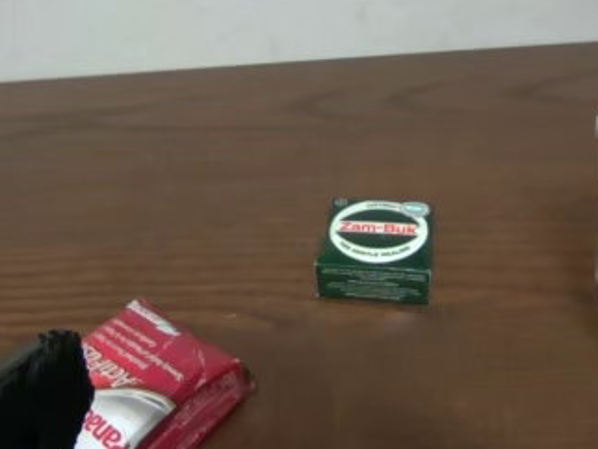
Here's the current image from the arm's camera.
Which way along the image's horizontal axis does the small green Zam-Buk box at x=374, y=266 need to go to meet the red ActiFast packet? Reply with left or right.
Left.
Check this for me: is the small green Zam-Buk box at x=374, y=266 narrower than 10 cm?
Yes.
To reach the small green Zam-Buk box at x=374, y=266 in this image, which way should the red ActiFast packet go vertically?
Up.
